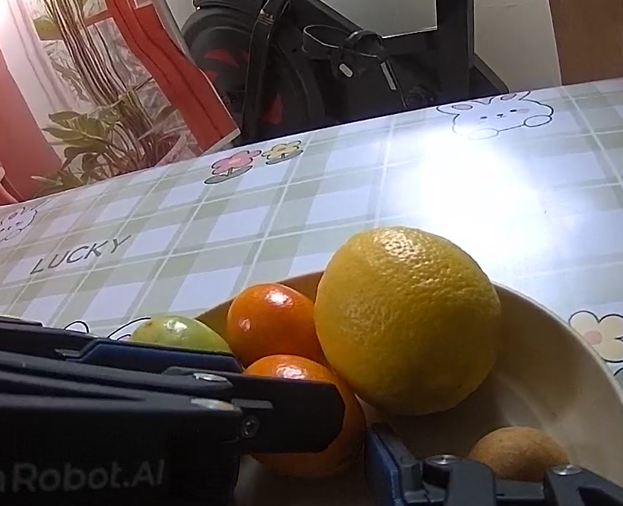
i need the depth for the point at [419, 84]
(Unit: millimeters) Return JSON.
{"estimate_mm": 1012}
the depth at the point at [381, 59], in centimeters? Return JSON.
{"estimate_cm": 81.7}
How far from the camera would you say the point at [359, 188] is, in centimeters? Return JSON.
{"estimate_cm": 32.4}
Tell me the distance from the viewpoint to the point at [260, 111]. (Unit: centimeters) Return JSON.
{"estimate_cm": 125.9}
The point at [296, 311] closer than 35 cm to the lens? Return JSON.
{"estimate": true}
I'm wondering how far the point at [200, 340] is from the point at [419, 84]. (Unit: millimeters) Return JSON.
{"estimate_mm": 934}
